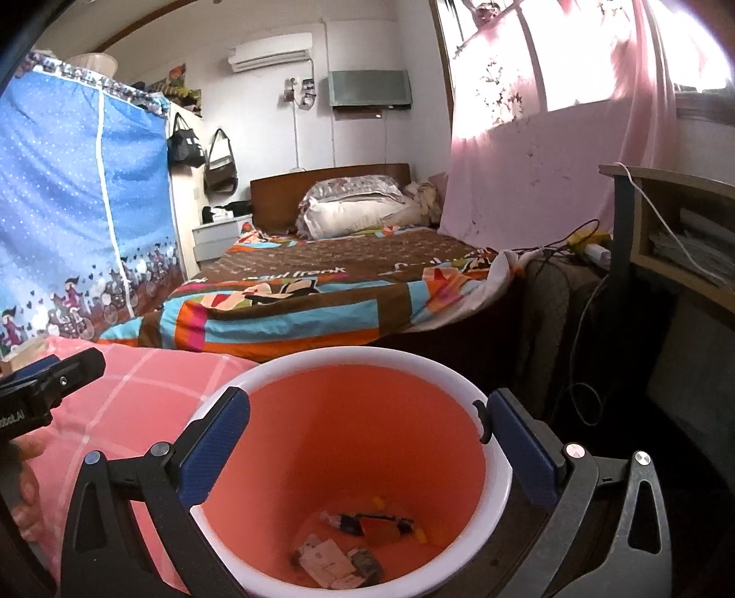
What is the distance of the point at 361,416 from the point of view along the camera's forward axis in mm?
329

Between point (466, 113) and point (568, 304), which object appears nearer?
point (568, 304)

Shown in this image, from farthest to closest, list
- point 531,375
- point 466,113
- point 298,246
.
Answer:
1. point 298,246
2. point 466,113
3. point 531,375

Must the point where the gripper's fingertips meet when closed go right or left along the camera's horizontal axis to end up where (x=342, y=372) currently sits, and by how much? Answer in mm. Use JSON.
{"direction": "left", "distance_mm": 26}

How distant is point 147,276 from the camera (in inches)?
47.55

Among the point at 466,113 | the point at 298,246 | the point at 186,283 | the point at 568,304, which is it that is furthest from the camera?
the point at 298,246

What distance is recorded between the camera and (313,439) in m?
0.34

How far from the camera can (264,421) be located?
0.951 feet

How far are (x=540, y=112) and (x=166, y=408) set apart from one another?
1320 mm

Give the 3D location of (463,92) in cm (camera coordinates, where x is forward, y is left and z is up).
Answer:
(120.9, -57.1, 124.0)

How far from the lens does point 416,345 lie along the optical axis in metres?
0.59

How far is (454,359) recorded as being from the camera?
62.4 cm

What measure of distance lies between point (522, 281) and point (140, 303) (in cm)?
163.3

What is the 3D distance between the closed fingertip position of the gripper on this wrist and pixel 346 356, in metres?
0.19

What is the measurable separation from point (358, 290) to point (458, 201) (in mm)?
1150

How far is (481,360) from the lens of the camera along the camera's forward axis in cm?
64.3

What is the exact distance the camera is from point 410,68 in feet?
6.09

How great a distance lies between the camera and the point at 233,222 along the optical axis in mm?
1957

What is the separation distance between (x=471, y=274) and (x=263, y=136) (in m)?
2.37

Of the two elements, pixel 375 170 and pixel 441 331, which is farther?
pixel 375 170

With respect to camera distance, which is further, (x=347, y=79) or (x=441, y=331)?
(x=347, y=79)

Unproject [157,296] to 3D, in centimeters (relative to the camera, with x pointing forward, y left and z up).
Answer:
(130.8, 118.7, 6.3)

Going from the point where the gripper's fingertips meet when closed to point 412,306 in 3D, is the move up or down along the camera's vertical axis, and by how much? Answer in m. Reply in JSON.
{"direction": "up", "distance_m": 0.038}

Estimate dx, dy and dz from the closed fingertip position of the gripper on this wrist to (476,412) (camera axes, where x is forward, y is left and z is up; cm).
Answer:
(9.1, -9.6, -5.5)

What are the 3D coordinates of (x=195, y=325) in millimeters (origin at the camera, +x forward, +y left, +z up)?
(565, 386, -41)

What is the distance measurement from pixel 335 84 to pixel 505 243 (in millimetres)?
2058

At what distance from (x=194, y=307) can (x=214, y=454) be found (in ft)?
2.06
